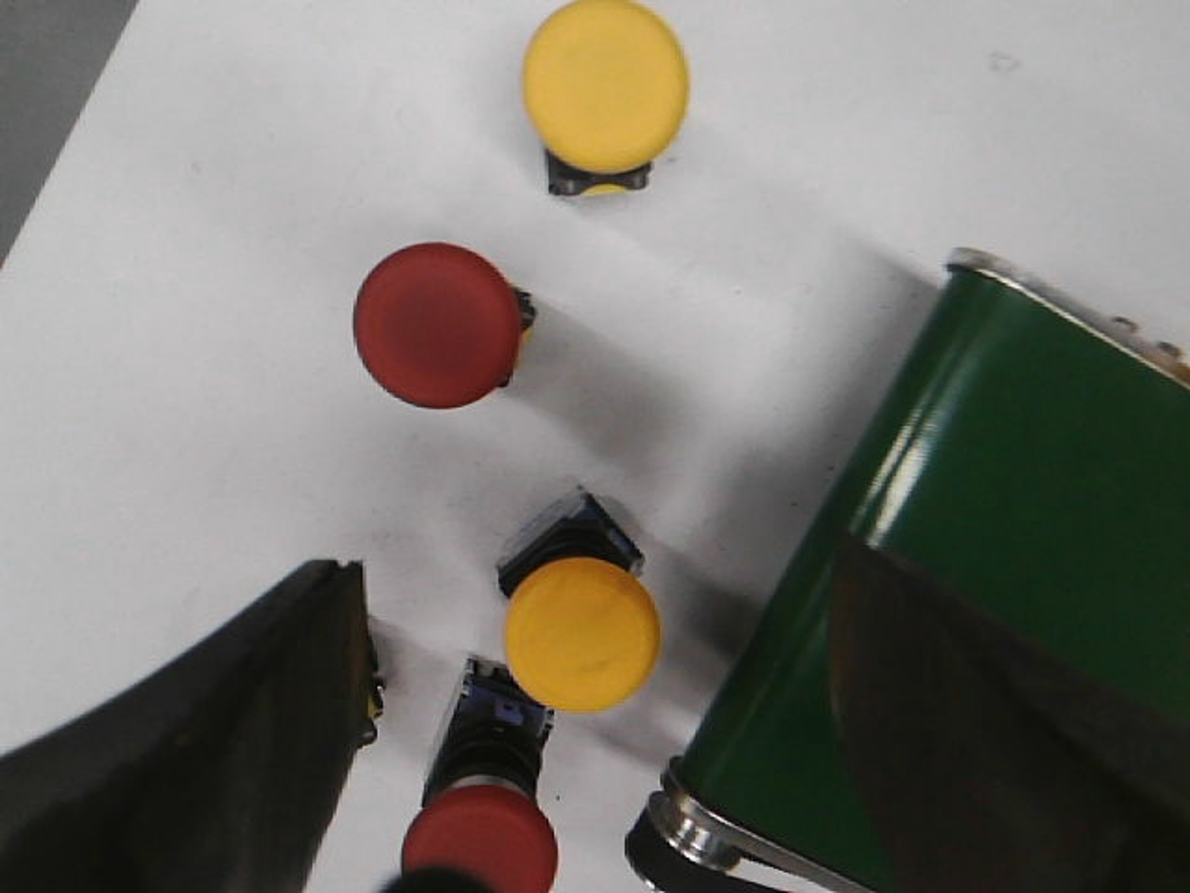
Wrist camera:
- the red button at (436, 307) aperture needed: 3.8 cm
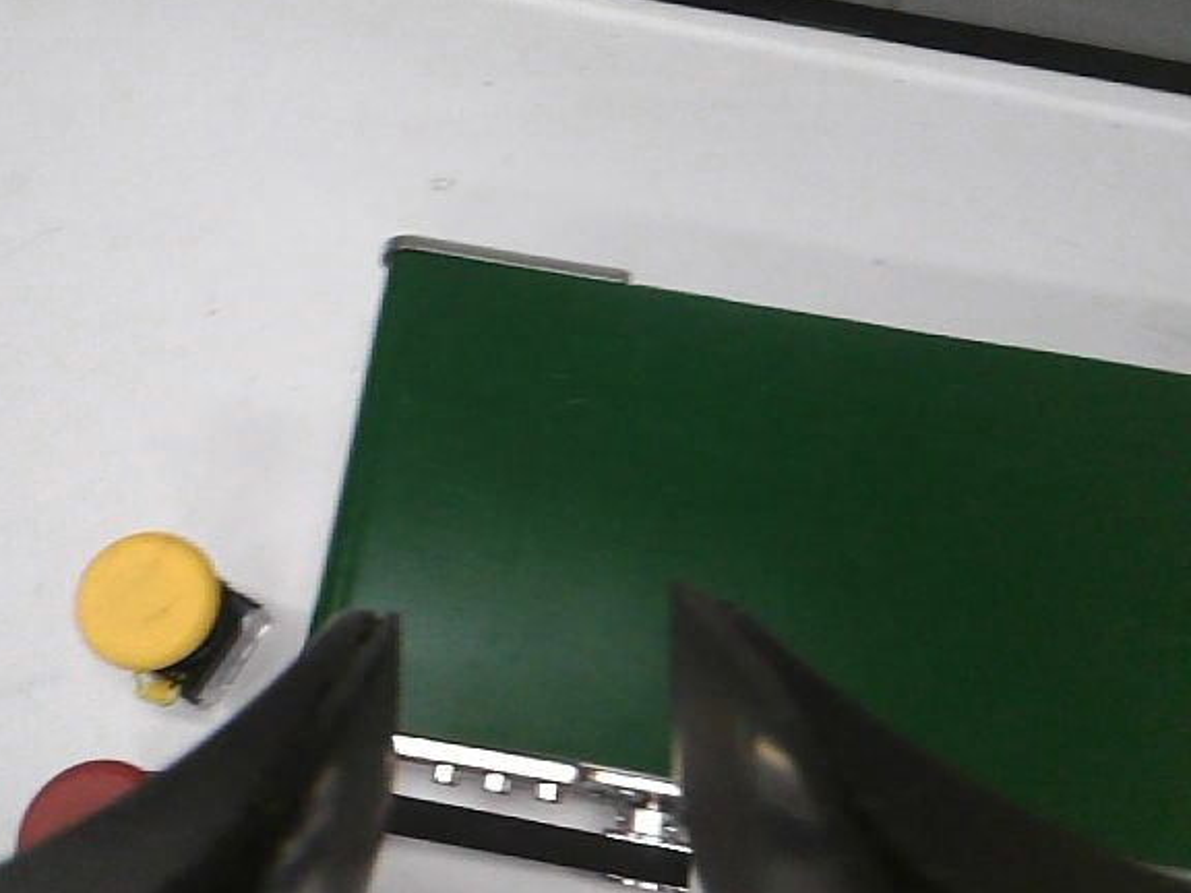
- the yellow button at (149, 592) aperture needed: 3.8 cm
